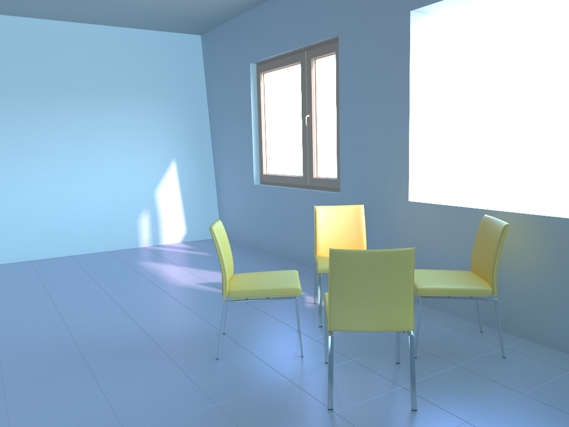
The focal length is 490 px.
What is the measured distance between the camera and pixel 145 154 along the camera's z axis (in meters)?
5.70

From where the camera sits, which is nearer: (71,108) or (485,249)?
(485,249)

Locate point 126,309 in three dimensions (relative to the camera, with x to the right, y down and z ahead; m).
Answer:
(-1.11, 0.68, 3.47)

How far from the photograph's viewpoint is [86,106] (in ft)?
17.7

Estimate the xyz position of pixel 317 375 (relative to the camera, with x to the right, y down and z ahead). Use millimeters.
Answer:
(162, 791, 2416)

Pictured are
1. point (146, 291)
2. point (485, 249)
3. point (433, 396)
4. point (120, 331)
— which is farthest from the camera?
point (146, 291)

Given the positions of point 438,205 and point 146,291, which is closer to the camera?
point 438,205

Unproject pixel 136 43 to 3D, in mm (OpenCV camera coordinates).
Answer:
(-1709, -1959, 5688)

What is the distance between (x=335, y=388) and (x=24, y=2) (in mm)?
4481

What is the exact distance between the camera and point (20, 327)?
3185mm

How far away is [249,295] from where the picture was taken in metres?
2.58

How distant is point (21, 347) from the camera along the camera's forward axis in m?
2.86

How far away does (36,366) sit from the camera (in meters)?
2.59

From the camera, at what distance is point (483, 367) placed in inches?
96.3

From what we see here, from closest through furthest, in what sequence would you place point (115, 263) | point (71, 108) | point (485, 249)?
point (485, 249) < point (115, 263) < point (71, 108)

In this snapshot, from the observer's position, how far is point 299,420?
202cm

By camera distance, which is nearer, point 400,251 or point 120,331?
point 400,251

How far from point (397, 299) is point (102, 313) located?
7.32 ft

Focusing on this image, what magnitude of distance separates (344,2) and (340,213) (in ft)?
5.52

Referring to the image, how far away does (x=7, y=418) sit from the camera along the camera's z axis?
2097 millimetres

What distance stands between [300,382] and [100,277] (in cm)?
267

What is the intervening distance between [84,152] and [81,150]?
0.04 m

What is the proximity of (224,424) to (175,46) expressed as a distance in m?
4.98
